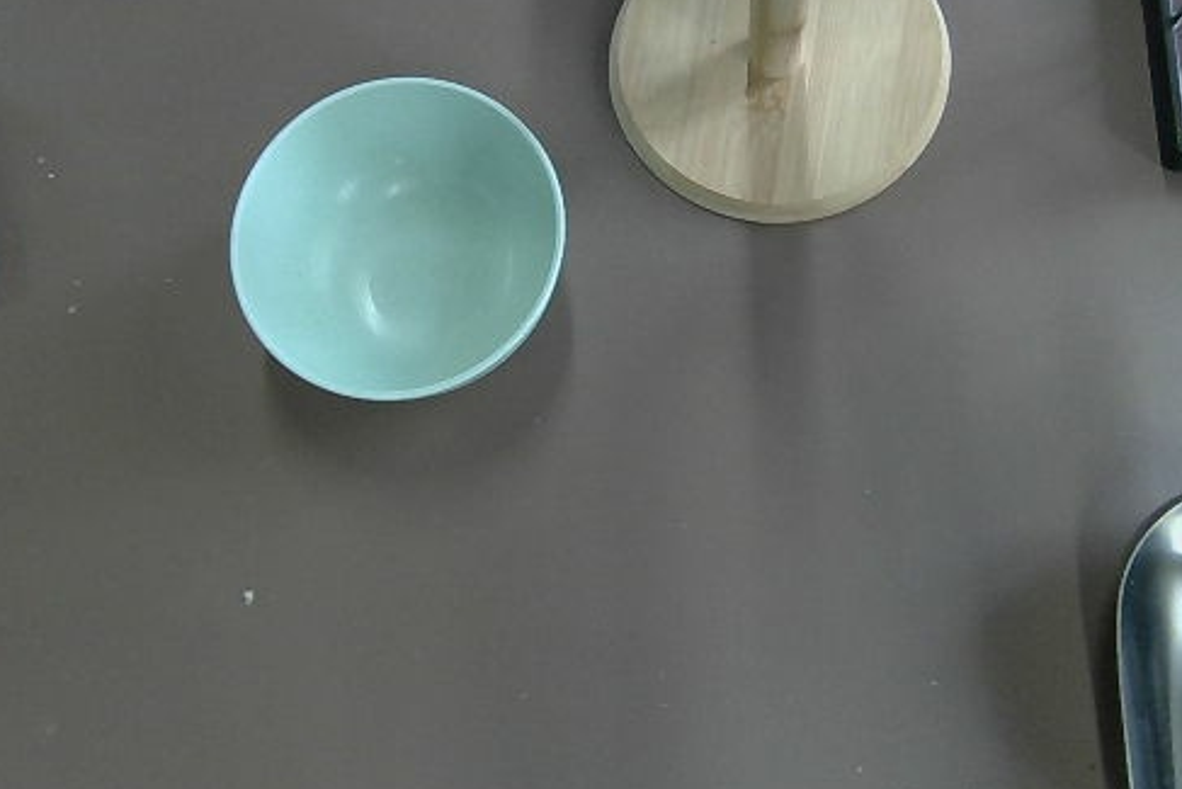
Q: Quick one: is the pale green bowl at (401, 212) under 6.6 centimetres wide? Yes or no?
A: No.
